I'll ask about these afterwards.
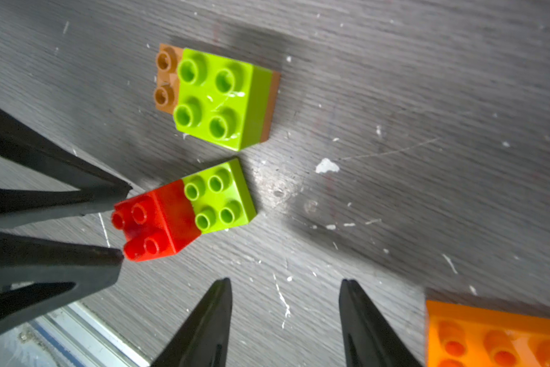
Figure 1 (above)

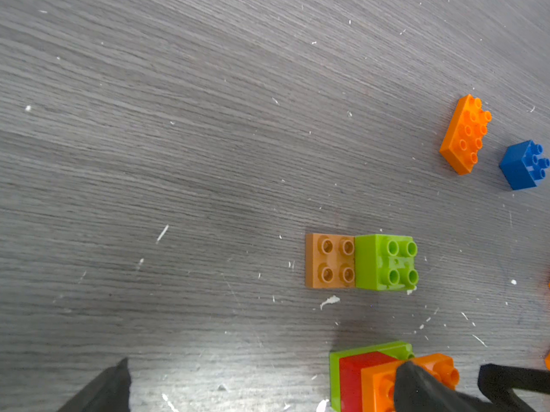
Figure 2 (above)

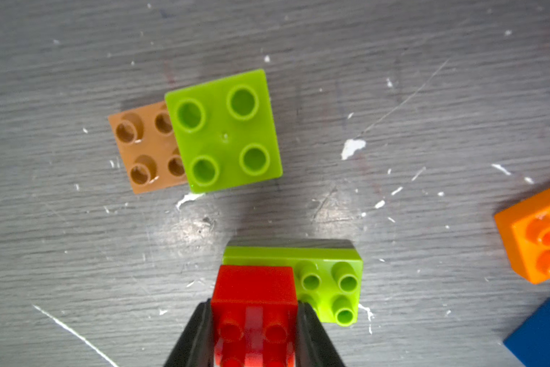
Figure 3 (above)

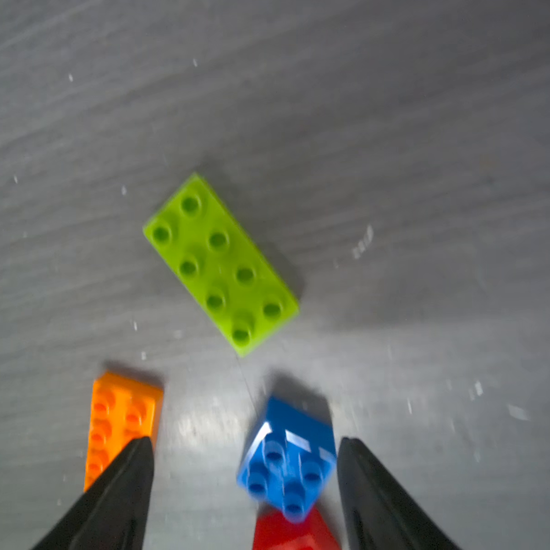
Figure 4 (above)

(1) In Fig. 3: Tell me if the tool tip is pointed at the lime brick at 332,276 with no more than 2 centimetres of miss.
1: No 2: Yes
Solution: 1: No
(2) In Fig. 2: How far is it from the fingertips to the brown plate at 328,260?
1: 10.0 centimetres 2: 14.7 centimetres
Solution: 1: 10.0 centimetres
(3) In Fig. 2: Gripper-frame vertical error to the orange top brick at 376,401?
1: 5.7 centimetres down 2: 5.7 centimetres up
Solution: 1: 5.7 centimetres down
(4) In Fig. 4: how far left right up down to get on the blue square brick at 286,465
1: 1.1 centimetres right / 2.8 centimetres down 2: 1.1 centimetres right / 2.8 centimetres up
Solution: 1: 1.1 centimetres right / 2.8 centimetres down
